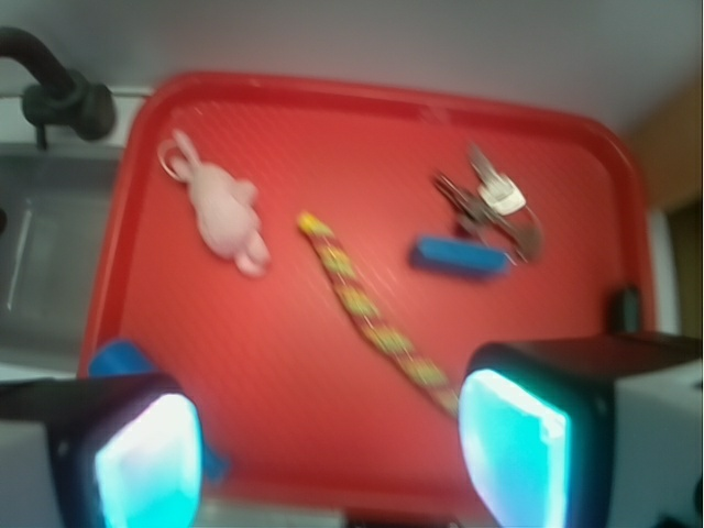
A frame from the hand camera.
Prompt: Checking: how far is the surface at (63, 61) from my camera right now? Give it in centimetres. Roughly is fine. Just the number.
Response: 26

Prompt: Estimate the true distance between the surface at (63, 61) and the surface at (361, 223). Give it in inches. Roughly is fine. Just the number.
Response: 11

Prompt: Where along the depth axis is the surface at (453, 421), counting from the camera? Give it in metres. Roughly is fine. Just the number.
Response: 0.24

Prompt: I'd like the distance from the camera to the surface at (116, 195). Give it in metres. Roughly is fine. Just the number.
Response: 0.25

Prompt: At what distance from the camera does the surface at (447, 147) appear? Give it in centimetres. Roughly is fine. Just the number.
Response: 28

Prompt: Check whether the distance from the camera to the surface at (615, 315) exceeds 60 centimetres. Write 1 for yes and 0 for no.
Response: 0

